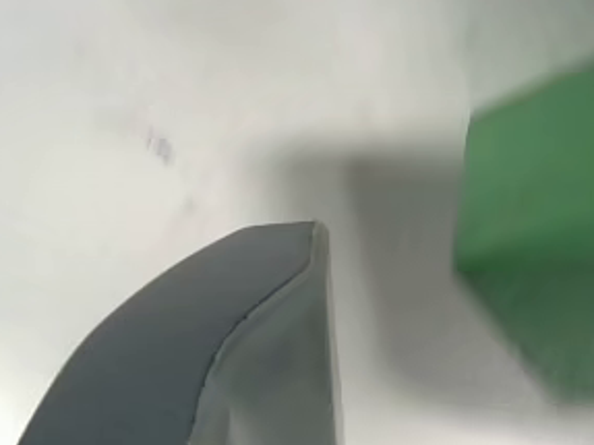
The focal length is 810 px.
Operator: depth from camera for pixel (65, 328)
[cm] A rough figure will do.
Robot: Approximately 22 cm.
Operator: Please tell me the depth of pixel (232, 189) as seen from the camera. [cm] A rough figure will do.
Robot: Estimated at 17 cm.
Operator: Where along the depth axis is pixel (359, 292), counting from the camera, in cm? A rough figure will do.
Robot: 18 cm or so.
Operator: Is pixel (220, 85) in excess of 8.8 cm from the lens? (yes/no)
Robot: yes
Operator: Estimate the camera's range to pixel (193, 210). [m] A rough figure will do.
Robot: The camera is 0.18 m from pixel (193, 210).
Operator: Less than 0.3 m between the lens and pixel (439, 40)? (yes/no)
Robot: yes
